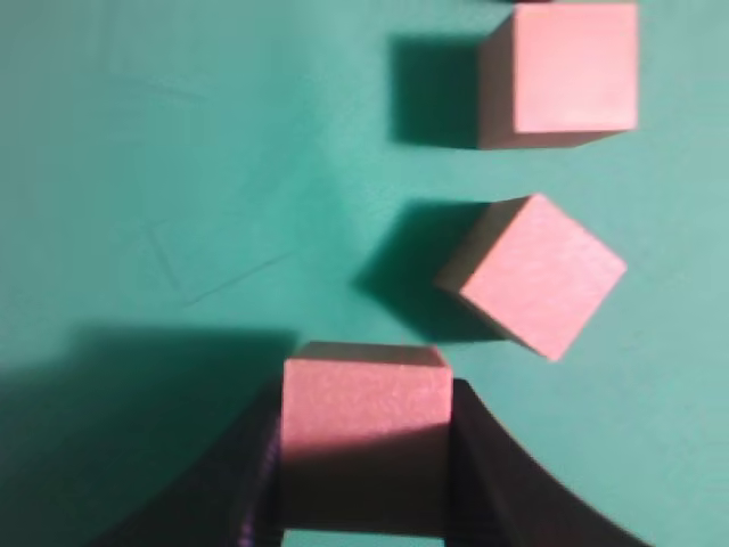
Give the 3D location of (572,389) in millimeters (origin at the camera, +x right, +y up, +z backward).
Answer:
(62, -41, -169)

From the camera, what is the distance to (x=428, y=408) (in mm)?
99

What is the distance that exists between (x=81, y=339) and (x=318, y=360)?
0.088m

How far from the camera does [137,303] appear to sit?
154mm

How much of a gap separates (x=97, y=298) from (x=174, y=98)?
0.191 ft

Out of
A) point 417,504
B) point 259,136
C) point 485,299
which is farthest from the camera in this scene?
point 259,136

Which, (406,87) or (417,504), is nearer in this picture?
(417,504)

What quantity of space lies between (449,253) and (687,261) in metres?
0.074

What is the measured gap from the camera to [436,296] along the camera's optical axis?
16.2 centimetres

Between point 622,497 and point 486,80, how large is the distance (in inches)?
5.18

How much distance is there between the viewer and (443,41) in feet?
0.526

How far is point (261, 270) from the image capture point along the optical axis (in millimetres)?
157

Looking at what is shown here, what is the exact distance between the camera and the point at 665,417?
0.173 m

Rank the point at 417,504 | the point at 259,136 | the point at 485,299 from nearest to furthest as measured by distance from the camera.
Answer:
the point at 417,504 < the point at 485,299 < the point at 259,136

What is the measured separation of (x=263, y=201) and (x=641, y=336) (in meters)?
0.120

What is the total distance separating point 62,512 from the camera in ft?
0.507

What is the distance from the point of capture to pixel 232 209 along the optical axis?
0.156m

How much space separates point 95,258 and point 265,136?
57 mm

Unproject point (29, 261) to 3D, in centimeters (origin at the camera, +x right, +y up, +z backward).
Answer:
(-9.1, -0.2, -15.2)

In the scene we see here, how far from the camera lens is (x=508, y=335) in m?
0.149

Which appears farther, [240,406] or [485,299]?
[240,406]

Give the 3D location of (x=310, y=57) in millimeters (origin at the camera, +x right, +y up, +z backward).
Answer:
(-16, 55, -156)

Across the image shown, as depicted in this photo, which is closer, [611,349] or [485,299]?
[485,299]
